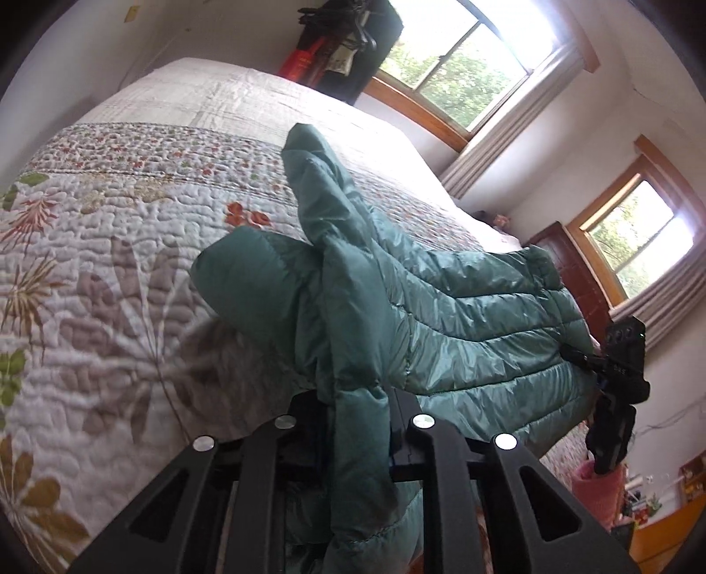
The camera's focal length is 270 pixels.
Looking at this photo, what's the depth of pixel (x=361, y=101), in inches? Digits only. 57.1
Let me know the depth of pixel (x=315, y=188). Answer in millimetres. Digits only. 123
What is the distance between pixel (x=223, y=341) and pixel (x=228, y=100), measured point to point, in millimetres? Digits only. 561
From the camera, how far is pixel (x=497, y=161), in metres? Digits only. 1.976
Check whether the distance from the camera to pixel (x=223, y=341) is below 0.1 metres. No
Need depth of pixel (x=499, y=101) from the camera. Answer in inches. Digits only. 61.9
